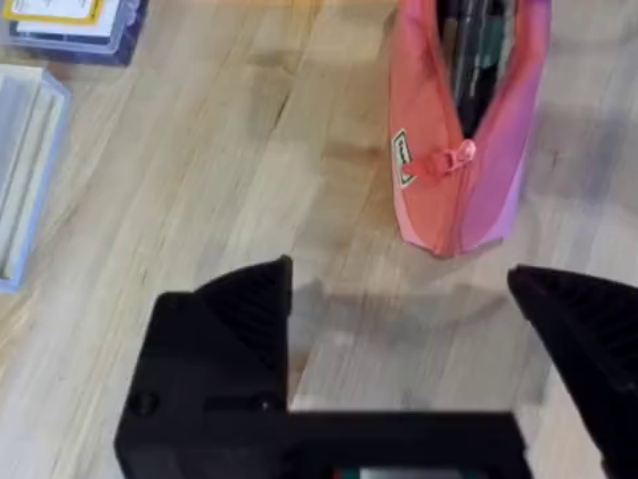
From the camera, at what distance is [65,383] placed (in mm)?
368

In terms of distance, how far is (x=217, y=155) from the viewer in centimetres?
39.8

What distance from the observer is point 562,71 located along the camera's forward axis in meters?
0.383

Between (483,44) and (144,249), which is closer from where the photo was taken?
(483,44)

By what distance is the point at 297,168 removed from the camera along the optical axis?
38.7 cm

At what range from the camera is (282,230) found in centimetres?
37.7

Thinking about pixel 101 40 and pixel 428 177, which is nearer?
pixel 428 177

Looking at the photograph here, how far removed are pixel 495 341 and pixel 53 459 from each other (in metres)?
0.337

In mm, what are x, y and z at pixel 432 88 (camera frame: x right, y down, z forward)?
(70, -94, 306)

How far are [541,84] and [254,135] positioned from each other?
0.226 meters

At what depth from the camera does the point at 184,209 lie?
39.0 centimetres

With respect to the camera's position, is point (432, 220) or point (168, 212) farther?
point (168, 212)

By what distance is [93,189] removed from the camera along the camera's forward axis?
40.4 centimetres

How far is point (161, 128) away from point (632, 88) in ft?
1.211

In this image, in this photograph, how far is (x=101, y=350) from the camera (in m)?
0.371

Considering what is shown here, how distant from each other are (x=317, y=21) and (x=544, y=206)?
0.238 m

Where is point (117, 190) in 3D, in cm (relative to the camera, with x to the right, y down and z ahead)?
(-17.0, -4.1, 40.1)

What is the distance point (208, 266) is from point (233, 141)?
0.348 feet

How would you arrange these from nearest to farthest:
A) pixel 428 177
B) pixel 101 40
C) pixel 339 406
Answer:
pixel 428 177
pixel 339 406
pixel 101 40

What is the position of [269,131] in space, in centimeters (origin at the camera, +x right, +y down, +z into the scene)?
(-4.1, -8.9, 39.8)

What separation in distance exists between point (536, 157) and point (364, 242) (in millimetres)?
141

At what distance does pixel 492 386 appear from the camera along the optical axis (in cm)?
33.5

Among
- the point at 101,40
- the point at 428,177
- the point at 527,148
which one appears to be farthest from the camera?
the point at 101,40
